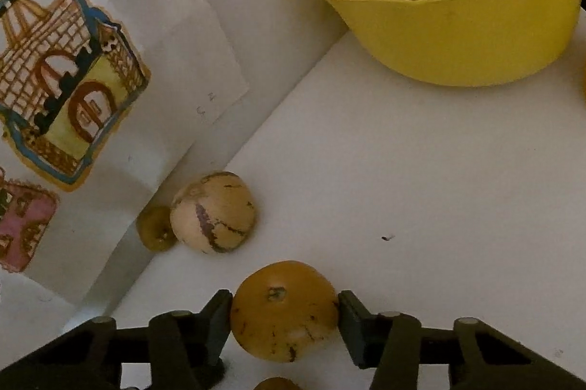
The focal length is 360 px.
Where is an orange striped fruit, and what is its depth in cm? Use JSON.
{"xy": [284, 312], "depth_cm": 12.4}
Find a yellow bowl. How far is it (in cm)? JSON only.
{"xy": [449, 41], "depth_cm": 15.4}
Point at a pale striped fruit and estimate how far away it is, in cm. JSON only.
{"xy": [214, 212], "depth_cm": 18.5}
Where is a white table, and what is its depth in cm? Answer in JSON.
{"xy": [449, 219], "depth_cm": 17.0}
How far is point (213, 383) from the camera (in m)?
0.171
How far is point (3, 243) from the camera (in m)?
0.139
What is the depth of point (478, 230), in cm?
16.1
